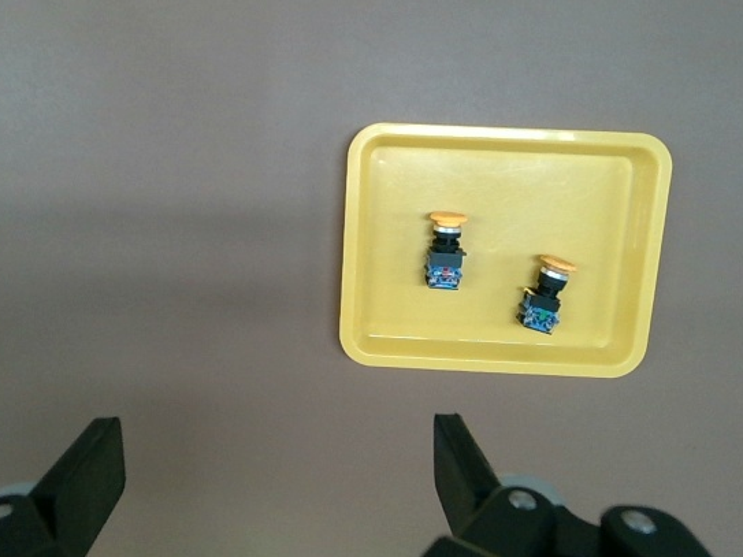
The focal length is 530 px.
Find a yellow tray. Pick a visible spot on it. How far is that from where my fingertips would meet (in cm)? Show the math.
Where the fingertips would meet: pixel (278, 425), depth ≈ 16.4 cm
Yellow tray: pixel (579, 196), depth ≈ 57.5 cm
Ahead = object depth − fingertip depth = 57.5 − 16.4 = 41.1 cm
Right of the fingertips ≈ 30.1 cm
Down from the fingertips ≈ -9.9 cm
Distance = √(ahead² + right² + down²) = √(41.1² + 30.1² + (-9.9)²) = 51.9 cm
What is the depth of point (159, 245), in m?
0.60
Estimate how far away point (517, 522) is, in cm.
9.7
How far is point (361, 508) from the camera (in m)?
0.64
